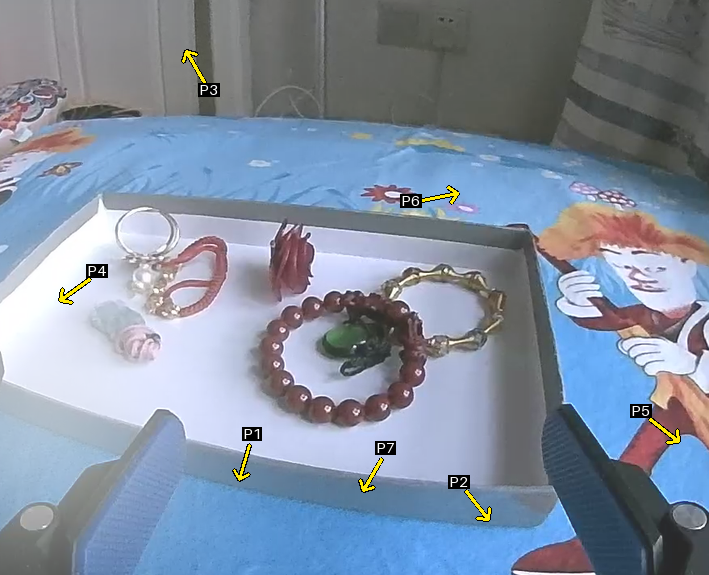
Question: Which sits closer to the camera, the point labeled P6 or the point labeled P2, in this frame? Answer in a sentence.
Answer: Looking at the point labeled P6 and the point labeled P2, what sits nearer the lens is the point labeled P2.

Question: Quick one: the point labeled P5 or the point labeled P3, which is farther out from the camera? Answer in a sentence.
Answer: Of the point labeled P3 and the point labeled P5, the more remote from the camera is the point labeled P3.

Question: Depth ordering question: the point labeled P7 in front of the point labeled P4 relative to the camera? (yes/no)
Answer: Yes.

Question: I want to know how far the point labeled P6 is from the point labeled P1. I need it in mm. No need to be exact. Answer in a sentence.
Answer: The Euclidean distance from the point labeled P6 to the point labeled P1 measures 293 mm.

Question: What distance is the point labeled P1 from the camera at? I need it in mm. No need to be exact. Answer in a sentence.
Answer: The point labeled P1 lies at roughly 177 mm from the camera.

